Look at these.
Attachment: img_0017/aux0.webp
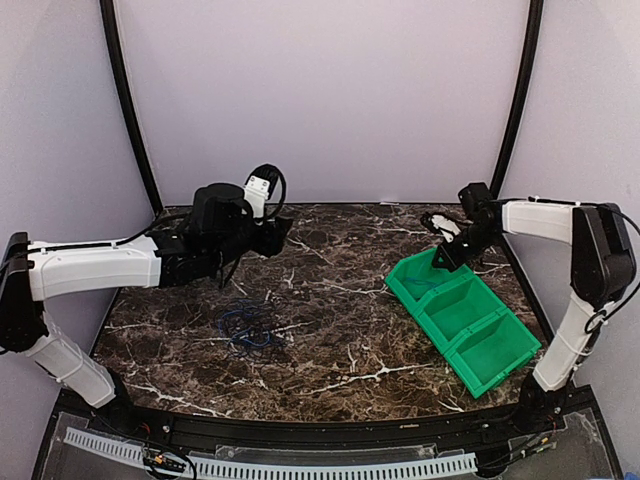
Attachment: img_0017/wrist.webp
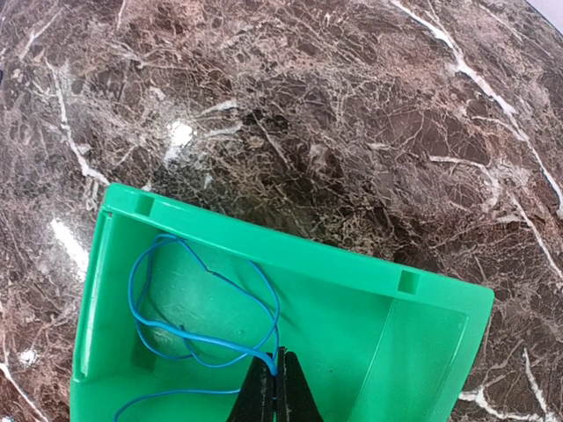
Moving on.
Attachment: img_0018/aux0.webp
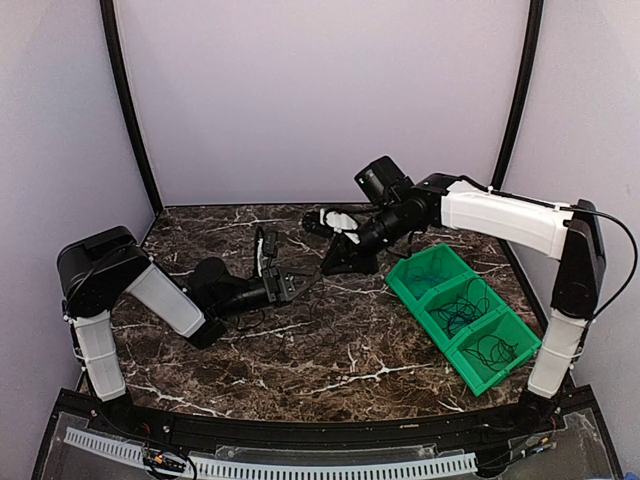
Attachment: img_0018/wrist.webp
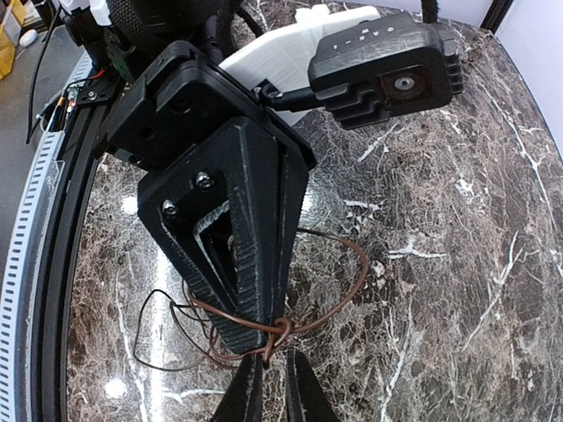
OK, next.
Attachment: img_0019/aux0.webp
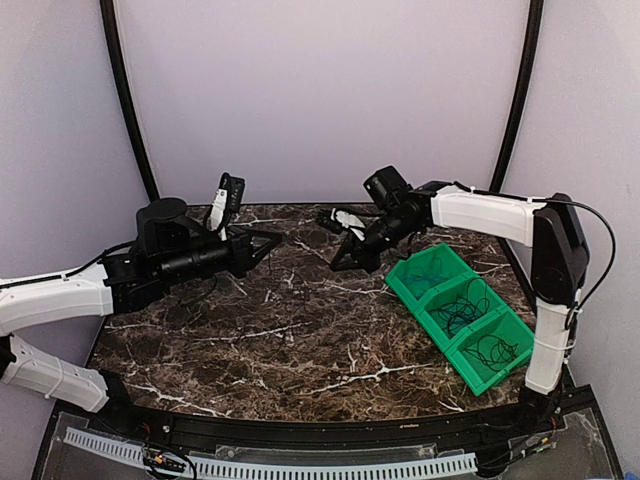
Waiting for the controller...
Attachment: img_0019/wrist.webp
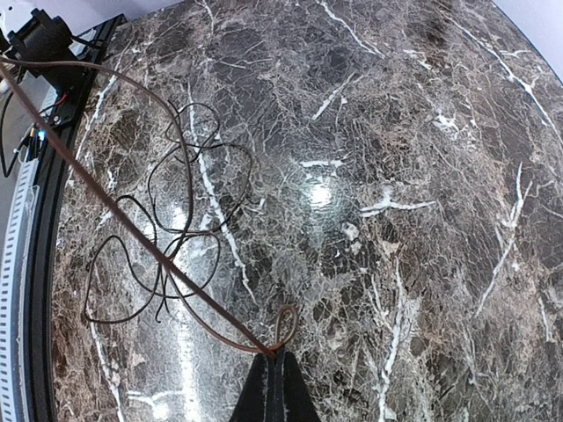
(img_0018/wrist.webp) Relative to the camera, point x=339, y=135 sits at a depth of 35cm.
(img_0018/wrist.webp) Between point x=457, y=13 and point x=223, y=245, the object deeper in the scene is point x=457, y=13.
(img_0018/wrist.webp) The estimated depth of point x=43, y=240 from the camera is 30cm.
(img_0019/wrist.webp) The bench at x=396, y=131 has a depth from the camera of 28cm.
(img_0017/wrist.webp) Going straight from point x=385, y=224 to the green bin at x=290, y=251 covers 10cm.
